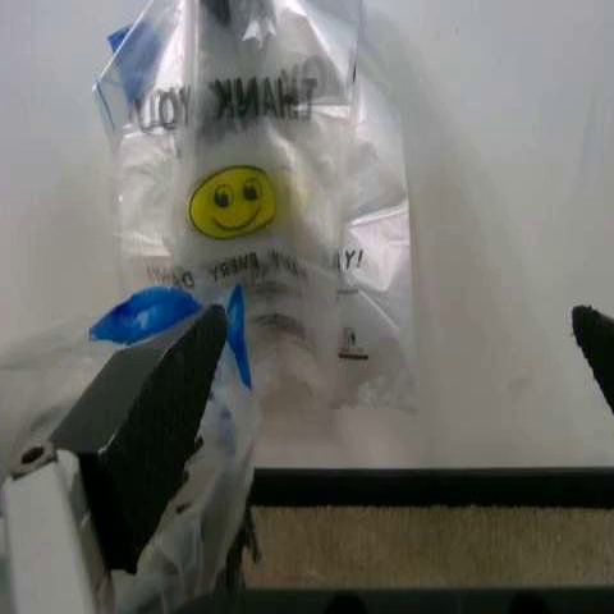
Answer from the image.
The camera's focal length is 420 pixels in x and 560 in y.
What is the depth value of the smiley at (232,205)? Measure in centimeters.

46.7 cm

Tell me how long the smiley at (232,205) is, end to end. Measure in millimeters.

95 mm

